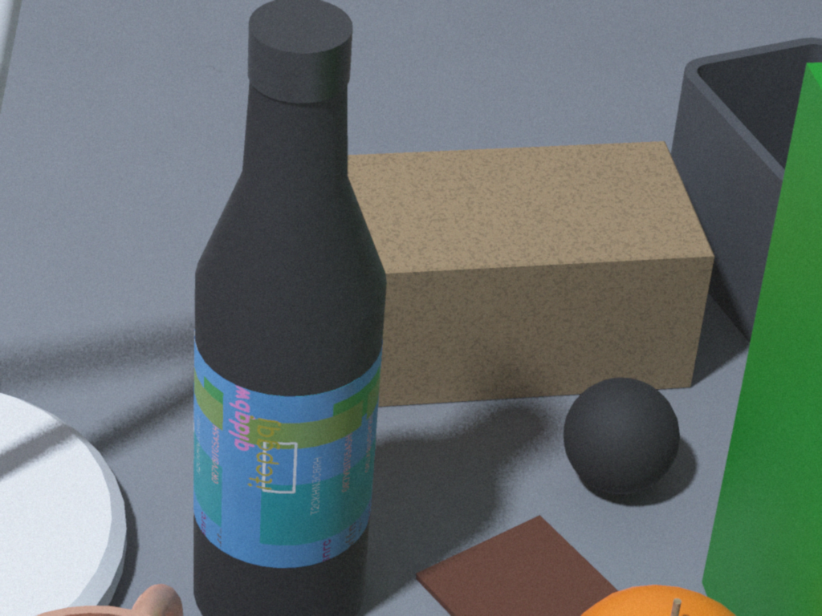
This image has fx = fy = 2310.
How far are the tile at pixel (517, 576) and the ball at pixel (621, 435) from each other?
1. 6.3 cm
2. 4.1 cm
1
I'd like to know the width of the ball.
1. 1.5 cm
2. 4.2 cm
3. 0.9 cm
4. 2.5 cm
2
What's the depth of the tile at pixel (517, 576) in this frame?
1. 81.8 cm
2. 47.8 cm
1
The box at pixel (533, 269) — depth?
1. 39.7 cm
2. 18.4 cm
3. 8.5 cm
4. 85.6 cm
4
